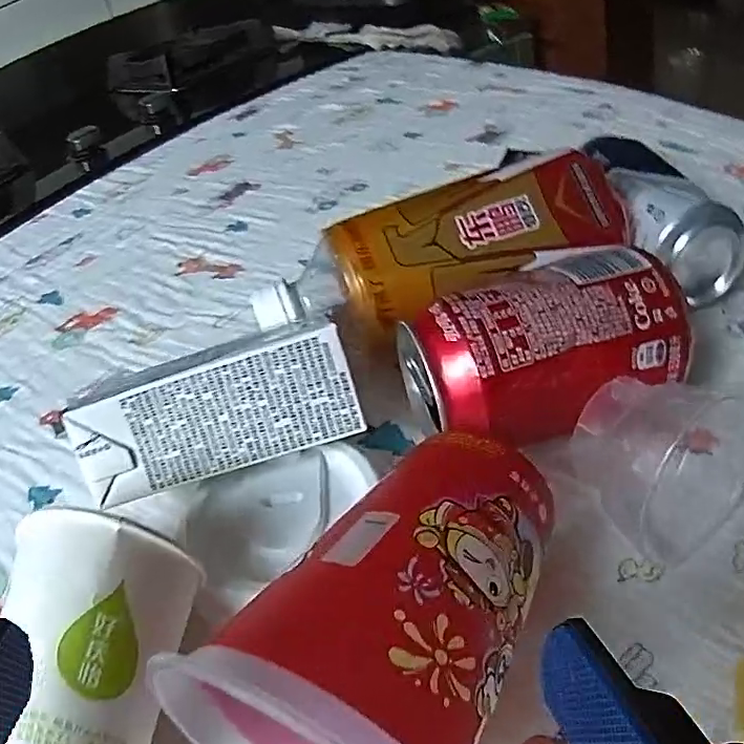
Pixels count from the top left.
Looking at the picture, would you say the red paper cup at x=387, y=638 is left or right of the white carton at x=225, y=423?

right

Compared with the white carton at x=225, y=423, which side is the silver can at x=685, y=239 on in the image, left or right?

right

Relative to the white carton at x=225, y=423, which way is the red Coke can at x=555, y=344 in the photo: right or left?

right

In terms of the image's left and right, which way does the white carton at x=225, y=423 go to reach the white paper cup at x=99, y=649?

left

